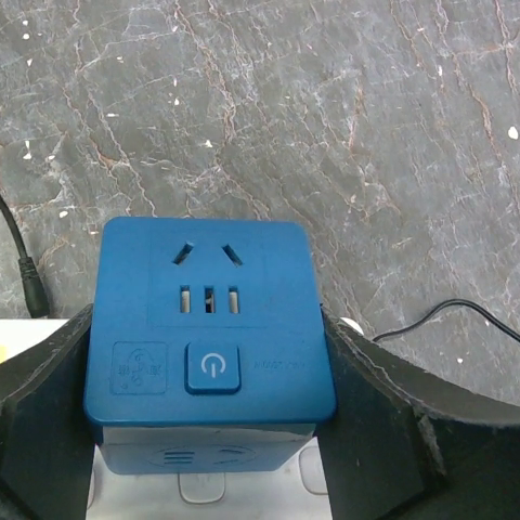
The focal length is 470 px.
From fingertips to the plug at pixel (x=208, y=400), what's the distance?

4.4 cm.

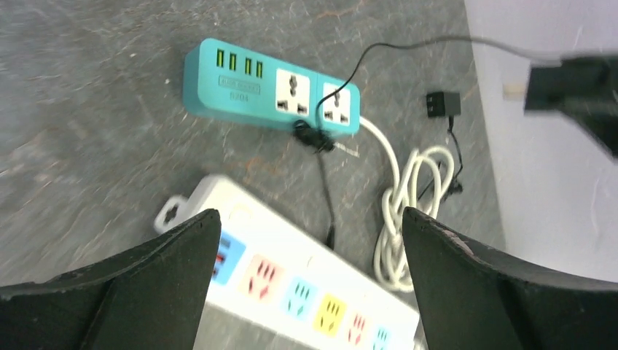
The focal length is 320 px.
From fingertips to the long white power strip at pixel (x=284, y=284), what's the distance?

12.4 cm.

